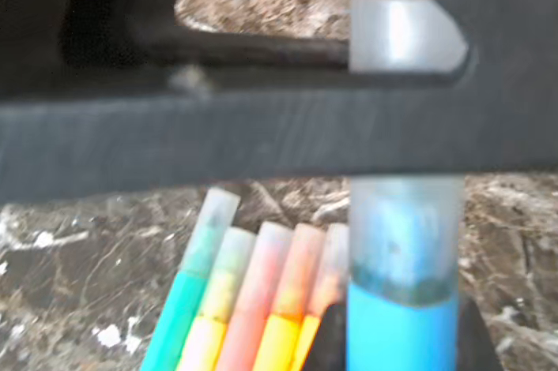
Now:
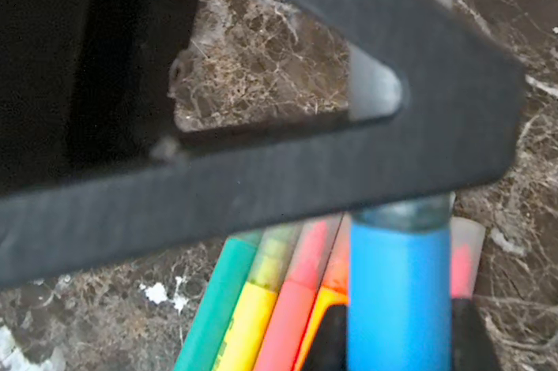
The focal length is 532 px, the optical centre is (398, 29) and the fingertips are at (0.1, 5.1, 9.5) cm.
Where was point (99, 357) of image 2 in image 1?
out of view
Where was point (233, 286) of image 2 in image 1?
[182, 323]
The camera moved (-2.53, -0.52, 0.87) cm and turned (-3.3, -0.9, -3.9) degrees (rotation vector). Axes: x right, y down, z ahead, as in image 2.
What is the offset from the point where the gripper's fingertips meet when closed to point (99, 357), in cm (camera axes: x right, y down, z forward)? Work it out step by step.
Match in image 1: out of view, so can't triangulate
Depth by eye ≈ 23.2 cm
Right of the camera ≈ -13.1 cm
Down from the camera ≈ 13.4 cm
Offset = (right, down, depth) - fingertips = (-13.1, 13.4, 23.2) - (0.1, 5.1, 9.5) = (-13.2, 8.3, 13.7) cm
Between the fingers? no
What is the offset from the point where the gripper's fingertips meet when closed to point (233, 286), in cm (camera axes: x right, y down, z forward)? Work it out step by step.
Match in image 1: (182, 323)
Lens distortion: small
Without the rotation = (182, 323) rotated by (3.3, 0.9, 3.9) degrees = (180, 268)
Disparity in x = 180 - 233 = -53 px
Pixels from centre = 180 - 398 = -218 px
Depth = (focal length · move right - pixels from centre · move ahead) / disparity = (532 · (-2.53) - (-218) · 0.87) / (-53) = (-1345.96 - (-189.66)) / (-53) = -1156.3 / (-53) = 21.8 cm
Right of the camera ≈ -6.8 cm
Down from the camera ≈ 9.9 cm
Offset = (right, down, depth) - fingertips = (-6.8, 9.9, 21.8) - (0.1, 5.1, 9.5) = (-6.9, 4.8, 12.3) cm
Between the fingers? no
